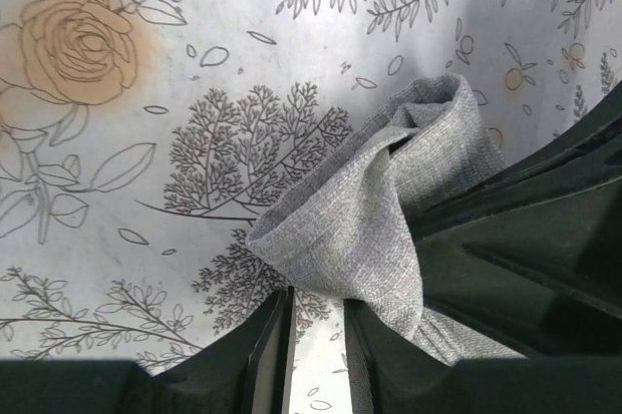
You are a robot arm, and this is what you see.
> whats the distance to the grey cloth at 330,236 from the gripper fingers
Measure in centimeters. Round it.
about 3 cm
